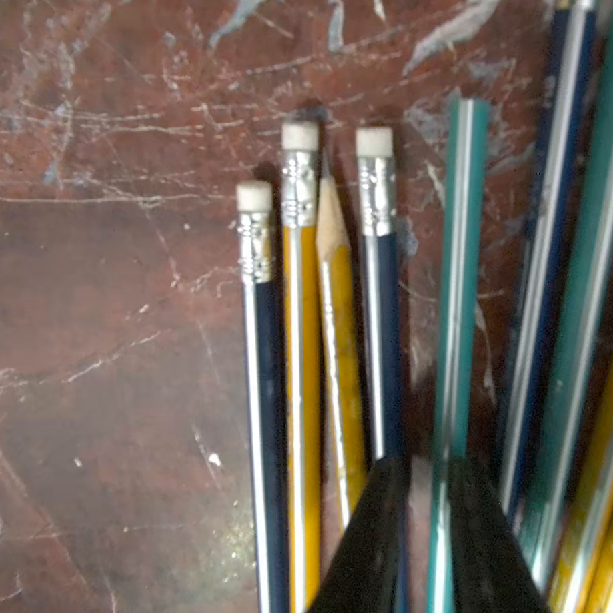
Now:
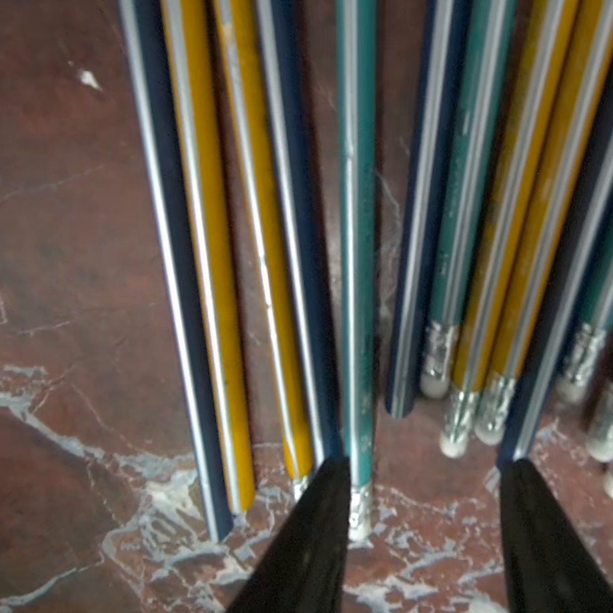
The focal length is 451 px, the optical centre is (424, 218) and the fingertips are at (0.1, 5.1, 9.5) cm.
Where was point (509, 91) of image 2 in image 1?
[575, 487]
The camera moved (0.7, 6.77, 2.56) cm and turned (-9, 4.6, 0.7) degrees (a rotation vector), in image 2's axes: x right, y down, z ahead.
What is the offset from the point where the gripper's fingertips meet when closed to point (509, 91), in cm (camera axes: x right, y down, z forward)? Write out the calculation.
Same point in image 1: (575, 487)
Lens distortion: small, but non-square pixels can throw off triangulation
Estimated depth ≈ 8.6 cm
Right of the camera = (x − centre x) × depth / focal length = (509 − 424) × 8.6 / 451 = 1.6 cm
Down from the camera = (y − centre y) × depth / focal length = (91 − 218) × 8.6 / 451 = -2.4 cm
From the fingertips = (right, down, depth) − fingertips = (1.6, -2.4, 8.6) − (0.1, 5.1, 9.5) = (1.5, -7.5, -0.9) cm
If I closed now, would that point be between the fingertips? no
